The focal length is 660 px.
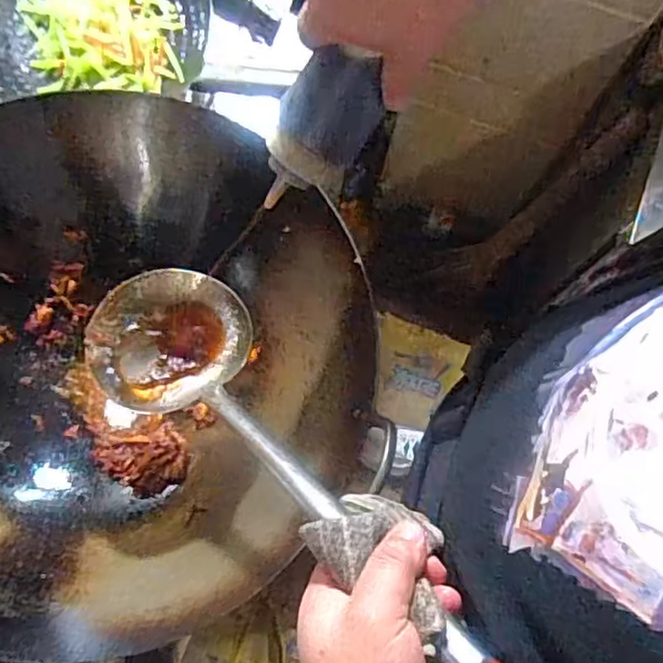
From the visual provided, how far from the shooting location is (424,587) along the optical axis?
301 millimetres

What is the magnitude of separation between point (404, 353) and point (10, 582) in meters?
1.037

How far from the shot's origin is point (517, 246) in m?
1.356

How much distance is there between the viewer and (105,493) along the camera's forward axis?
0.596m

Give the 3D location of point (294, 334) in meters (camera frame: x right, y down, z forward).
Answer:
(-0.035, 0.005, 0.600)

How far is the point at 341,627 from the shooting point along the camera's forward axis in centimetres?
28.1

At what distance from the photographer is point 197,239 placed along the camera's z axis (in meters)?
0.680

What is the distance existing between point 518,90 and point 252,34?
537mm

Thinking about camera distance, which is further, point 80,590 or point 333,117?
point 80,590

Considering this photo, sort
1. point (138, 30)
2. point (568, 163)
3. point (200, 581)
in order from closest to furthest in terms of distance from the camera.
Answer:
point (200, 581), point (138, 30), point (568, 163)

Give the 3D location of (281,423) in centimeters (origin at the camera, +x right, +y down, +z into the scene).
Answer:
(-4.6, 8.5, 58.8)

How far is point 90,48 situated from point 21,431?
1.523 ft

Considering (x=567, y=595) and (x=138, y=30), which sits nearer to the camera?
(x=567, y=595)

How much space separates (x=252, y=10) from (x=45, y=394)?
22.35 inches

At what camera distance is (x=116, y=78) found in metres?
0.786

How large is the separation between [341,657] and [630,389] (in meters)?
0.166

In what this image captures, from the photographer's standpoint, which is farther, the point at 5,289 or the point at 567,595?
the point at 5,289

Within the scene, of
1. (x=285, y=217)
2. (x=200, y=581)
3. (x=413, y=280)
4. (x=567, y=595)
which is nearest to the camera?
(x=567, y=595)

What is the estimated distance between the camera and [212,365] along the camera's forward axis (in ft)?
1.798

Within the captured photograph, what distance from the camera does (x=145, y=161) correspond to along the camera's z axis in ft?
2.060

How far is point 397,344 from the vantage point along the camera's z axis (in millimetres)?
1440

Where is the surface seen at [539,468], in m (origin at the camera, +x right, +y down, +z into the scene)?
(0.092, 0.062, 0.293)

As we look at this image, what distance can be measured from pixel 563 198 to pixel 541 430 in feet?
3.358
